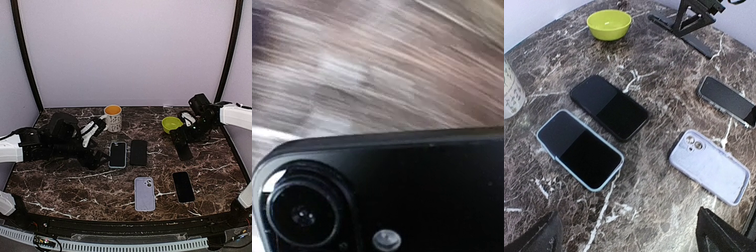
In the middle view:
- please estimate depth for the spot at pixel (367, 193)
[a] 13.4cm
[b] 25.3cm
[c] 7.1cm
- [c] 7.1cm
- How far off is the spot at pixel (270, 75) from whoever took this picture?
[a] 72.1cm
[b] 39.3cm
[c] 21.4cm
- [c] 21.4cm
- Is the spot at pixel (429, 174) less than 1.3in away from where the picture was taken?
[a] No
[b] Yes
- [a] No
